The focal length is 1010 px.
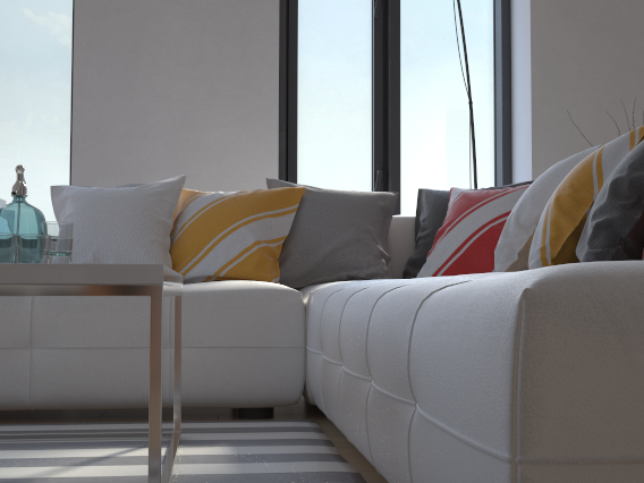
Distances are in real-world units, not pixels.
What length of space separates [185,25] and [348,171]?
1.19 m

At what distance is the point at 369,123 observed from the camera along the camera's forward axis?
18.1ft

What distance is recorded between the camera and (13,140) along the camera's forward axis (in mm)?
5318

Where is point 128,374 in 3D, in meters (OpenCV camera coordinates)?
(-0.58, 0.40, 3.06)

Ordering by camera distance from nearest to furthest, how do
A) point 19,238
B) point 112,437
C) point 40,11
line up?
point 19,238 → point 112,437 → point 40,11

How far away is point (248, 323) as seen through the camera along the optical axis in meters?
3.10

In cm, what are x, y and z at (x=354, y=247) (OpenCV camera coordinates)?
(12, 2, 380)

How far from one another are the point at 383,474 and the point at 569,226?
1.09 metres

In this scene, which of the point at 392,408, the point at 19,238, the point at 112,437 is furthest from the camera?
the point at 112,437

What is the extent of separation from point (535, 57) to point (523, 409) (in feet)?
14.5

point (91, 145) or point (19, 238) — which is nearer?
point (19, 238)

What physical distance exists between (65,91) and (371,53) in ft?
5.46

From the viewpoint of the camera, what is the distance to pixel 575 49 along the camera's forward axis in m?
5.19

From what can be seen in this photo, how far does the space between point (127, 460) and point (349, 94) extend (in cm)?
351

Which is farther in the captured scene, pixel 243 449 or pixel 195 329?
pixel 195 329

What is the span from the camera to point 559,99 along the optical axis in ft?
17.0

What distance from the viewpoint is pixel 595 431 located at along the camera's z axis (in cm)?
99

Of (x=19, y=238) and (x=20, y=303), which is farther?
(x=20, y=303)

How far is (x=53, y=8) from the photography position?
5.37 metres

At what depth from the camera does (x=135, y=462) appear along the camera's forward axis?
7.57 feet

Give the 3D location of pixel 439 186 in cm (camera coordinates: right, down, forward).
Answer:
(65, -30, 555)

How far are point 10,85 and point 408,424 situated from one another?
436cm

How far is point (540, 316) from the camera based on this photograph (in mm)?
1003
